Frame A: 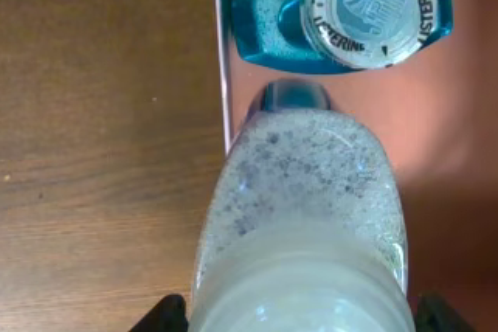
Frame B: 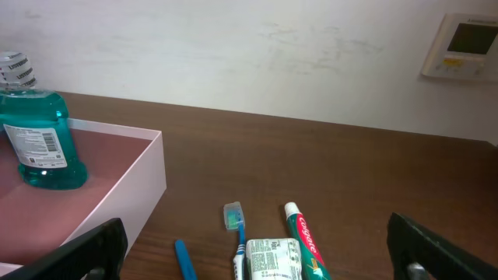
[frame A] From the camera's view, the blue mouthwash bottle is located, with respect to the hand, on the right.
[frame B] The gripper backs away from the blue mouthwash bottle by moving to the right.
